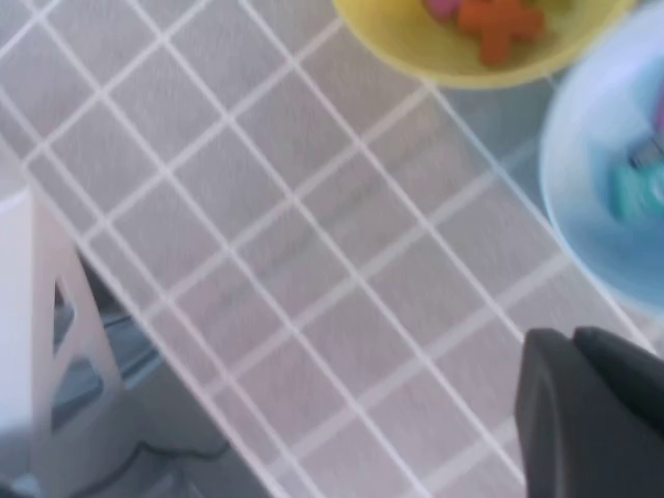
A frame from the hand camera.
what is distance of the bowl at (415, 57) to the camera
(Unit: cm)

Approximately 24.9cm.

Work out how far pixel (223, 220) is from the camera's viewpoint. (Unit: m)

Its depth is about 0.301m.

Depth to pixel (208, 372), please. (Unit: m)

Looks like 0.305m.

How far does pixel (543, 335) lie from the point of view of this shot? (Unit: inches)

I'd say 4.4in.

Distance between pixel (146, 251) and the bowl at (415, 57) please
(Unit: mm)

Around 156mm, point to point.

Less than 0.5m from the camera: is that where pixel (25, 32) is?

Yep

